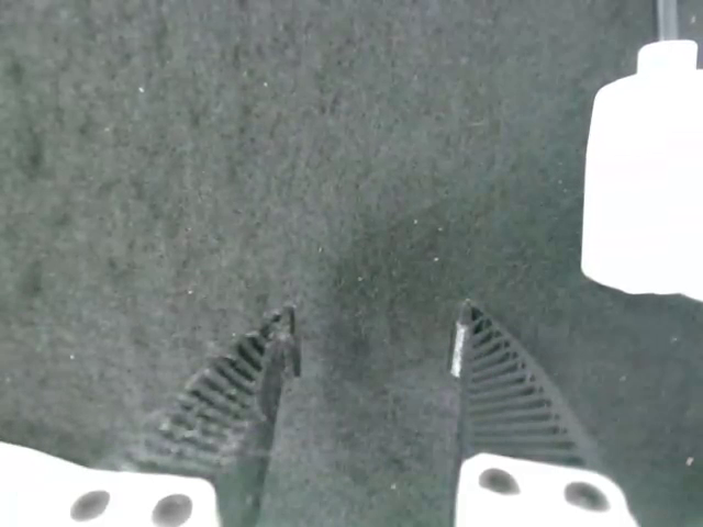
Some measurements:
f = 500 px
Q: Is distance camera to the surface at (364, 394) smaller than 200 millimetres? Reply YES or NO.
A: YES.
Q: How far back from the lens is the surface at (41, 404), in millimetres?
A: Roughly 144 millimetres.
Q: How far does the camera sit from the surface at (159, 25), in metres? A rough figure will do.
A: Roughly 0.13 metres.
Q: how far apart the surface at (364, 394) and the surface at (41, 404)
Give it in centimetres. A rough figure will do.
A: Roughly 9 centimetres.
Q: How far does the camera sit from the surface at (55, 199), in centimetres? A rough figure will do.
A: Roughly 13 centimetres.
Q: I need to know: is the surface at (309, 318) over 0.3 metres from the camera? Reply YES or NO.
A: NO.
